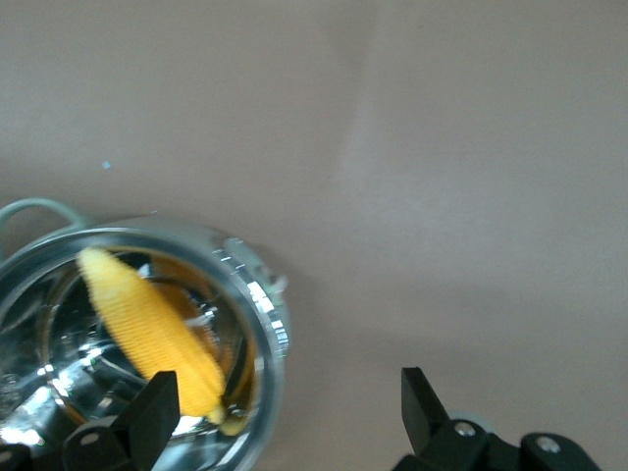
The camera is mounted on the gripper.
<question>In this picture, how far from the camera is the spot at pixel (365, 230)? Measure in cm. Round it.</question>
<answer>Somewhere near 44 centimetres.</answer>
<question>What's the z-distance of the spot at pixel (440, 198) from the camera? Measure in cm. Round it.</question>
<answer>About 45 centimetres.</answer>
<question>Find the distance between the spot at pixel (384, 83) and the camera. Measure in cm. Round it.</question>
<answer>It's 43 centimetres away.</answer>
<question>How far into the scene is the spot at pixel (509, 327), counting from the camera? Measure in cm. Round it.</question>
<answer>I'd say 47 centimetres.</answer>
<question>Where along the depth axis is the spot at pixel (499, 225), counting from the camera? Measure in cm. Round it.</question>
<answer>About 46 centimetres from the camera.</answer>
